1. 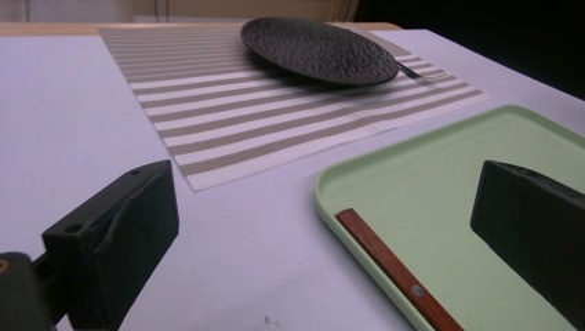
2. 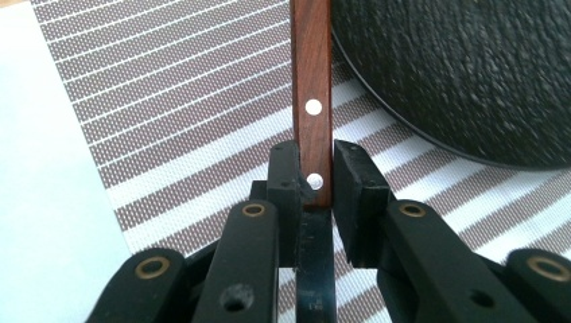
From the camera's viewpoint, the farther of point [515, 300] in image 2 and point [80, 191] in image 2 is point [80, 191] in image 2.
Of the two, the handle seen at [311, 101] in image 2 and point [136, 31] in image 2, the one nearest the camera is the handle seen at [311, 101] in image 2.
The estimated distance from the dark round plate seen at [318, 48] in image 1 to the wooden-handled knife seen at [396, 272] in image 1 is 34.1 cm.
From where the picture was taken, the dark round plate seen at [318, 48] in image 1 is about 42.1 cm away.
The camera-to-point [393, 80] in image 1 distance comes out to 41.4 cm.
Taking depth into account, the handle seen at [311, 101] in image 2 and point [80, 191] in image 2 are 12.1 cm apart.
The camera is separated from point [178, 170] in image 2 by 14.7 cm.
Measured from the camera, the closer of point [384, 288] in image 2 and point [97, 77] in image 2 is point [384, 288] in image 2.
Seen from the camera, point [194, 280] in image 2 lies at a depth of 6.5 cm.
